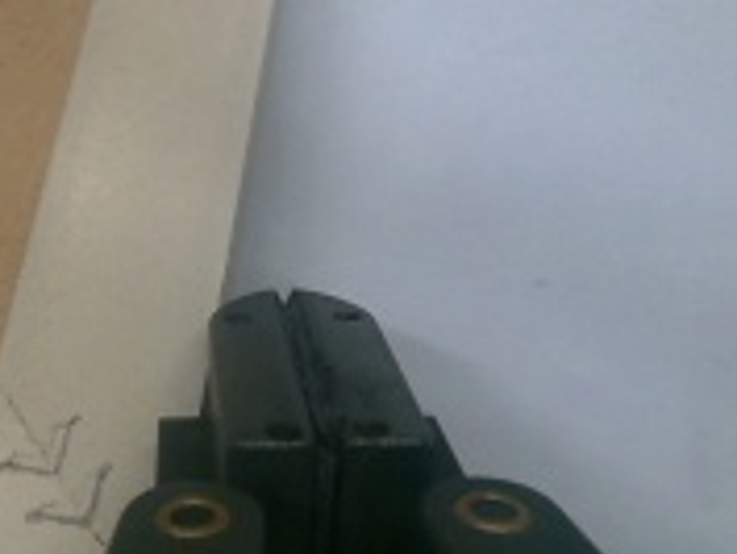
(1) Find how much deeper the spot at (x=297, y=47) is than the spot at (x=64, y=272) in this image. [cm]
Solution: Around 2.7 centimetres, I think.
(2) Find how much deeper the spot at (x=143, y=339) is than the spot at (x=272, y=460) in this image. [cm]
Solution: Around 2.9 centimetres, I think.
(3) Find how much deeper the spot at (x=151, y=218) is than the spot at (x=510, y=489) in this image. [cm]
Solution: Around 3.4 centimetres, I think.
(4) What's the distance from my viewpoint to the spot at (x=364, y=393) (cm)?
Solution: It's about 8.4 centimetres away.
